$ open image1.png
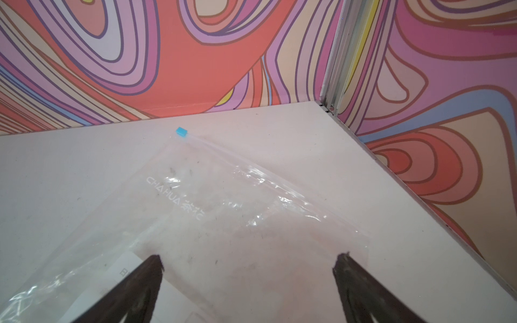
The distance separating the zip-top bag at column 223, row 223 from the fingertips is 11.5 centimeters.
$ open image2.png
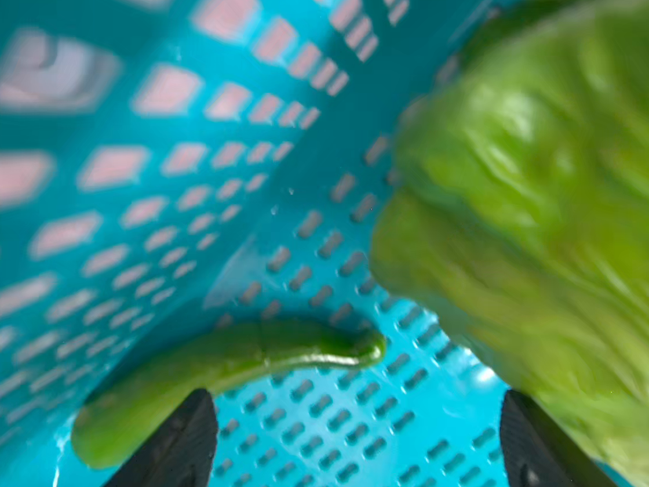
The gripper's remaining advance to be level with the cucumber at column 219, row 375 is 2.9 centimeters.
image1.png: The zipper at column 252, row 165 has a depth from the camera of 27.1 centimeters.
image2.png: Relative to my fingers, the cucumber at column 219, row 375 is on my left.
